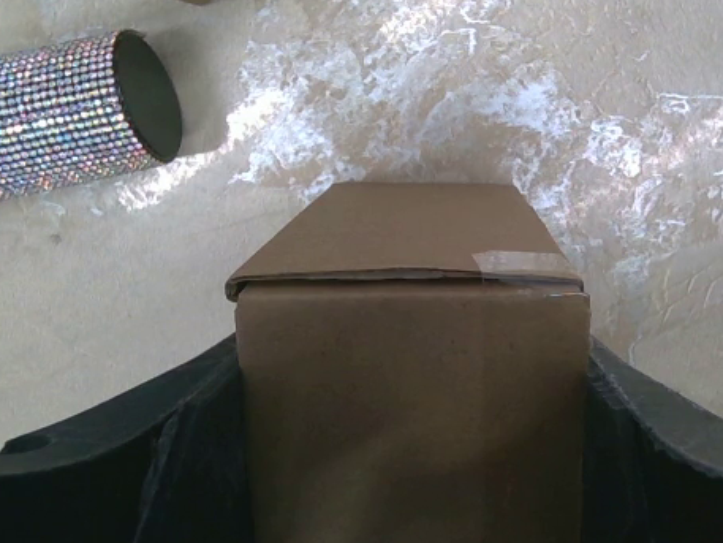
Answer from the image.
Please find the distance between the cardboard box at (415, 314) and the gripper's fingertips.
around 4.6 cm
